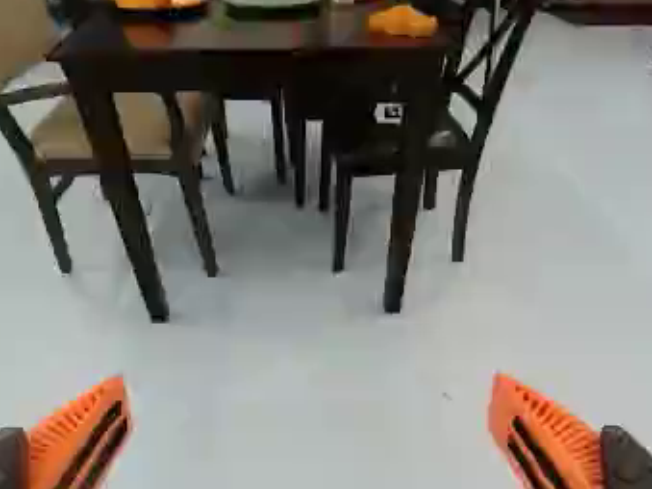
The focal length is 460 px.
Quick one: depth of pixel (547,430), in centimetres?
13.9 cm
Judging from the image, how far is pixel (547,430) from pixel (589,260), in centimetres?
162.2 cm
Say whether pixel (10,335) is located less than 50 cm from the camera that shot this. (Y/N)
N
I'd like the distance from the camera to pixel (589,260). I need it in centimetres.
154.9 cm
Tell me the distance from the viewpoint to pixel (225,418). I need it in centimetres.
102.0 cm
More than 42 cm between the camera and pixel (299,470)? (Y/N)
Y
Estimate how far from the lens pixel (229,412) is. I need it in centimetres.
103.2 cm
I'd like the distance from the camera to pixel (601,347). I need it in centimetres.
123.3 cm
